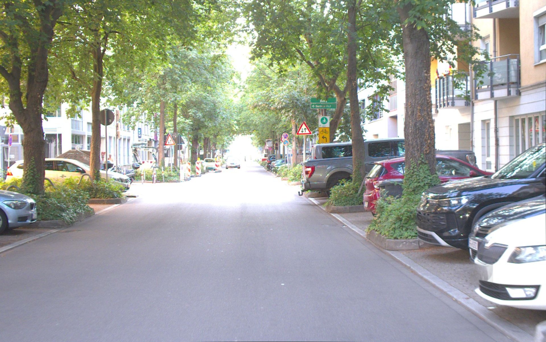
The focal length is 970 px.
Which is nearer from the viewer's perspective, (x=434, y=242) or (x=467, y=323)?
(x=467, y=323)

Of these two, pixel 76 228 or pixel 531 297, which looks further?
pixel 76 228

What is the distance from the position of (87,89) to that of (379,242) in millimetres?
16424

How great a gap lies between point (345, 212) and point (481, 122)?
13508mm

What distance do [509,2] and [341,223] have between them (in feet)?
43.4

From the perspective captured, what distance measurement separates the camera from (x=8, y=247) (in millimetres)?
17864

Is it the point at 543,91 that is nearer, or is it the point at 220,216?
the point at 220,216

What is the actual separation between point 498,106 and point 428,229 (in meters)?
22.0

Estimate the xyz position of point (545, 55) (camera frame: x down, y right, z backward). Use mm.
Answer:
(-3422, 8457, -30050)

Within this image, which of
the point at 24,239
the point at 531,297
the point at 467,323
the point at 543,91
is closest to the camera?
the point at 531,297

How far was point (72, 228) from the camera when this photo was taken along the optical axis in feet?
73.9

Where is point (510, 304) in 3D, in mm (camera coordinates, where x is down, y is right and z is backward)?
(1219, 2154, -8773)

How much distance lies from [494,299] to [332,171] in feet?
73.5

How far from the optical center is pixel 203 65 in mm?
59791

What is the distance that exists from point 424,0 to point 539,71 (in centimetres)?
1538

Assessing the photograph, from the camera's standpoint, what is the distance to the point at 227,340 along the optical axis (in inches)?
321

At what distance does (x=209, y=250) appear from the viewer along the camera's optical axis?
16192 millimetres

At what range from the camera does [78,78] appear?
3795cm

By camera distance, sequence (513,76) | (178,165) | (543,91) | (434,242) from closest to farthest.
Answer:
(434,242) → (543,91) → (513,76) → (178,165)

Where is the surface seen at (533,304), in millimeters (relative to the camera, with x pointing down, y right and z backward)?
(1188, 2291, -8506)

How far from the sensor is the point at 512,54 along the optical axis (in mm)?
34190

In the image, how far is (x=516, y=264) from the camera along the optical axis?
28.5 ft

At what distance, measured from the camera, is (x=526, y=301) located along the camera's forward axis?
28.3 ft
